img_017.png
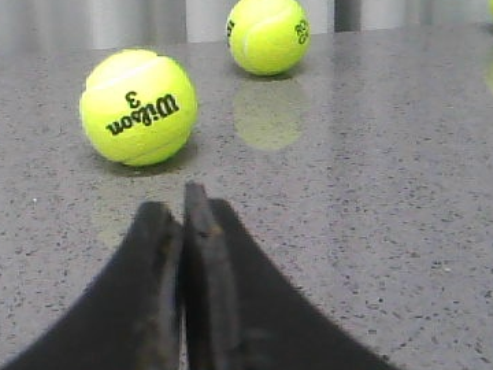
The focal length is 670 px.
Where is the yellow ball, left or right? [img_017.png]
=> Left.
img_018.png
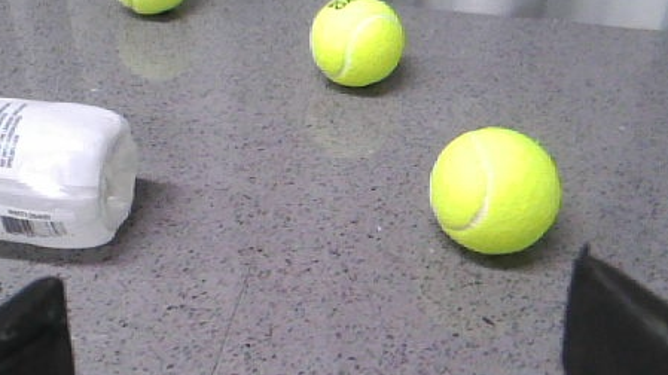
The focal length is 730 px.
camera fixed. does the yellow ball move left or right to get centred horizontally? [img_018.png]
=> Left.
